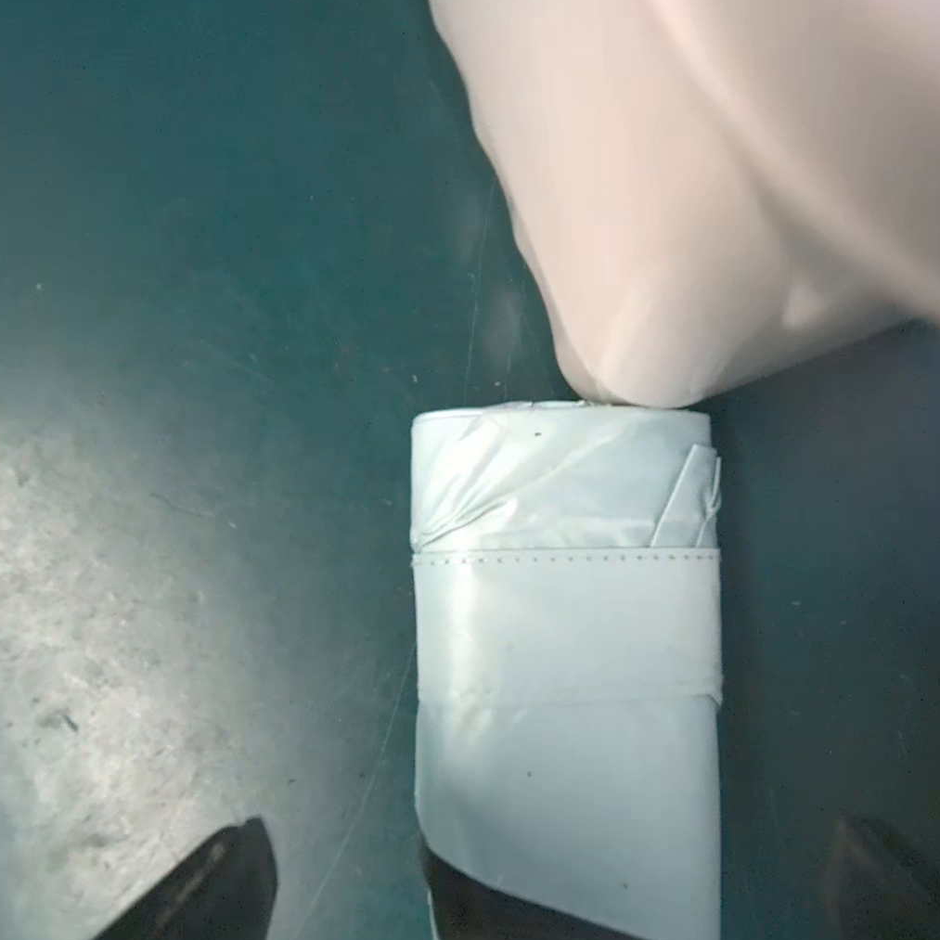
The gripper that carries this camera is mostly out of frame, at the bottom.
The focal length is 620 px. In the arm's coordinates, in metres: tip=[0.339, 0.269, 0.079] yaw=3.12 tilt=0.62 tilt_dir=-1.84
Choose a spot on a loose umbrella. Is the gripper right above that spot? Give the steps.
Loose umbrella: pixel (566, 663)
Going straight down, the gripper lands at: (517, 805)
Gap right in the picture ≈ 0.010 m
Gap up in the picture ≈ 0.026 m
Picture right, in the arm's axes = (cos(yaw), sin(yaw)) = (cos(3.12), sin(3.12)) = (-1.000, 0.022)
Picture up, in the arm's axes = (-sin(yaw), cos(yaw)) = (-0.022, -1.000)
Move = gap right × picture right + gap up × picture up = 0.010 × (-1.000, 0.022) + 0.026 × (-0.022, -1.000) = (-0.011, -0.026) m
Goal = tip + move = (0.339, 0.269) + (-0.011, -0.026) = (0.328, 0.243) m
Length of the move = √((-0.011)² + (-0.026)²) = 0.028 m
Lined up (within 0.02 m)? 0.028 ≥ 0.02, so no
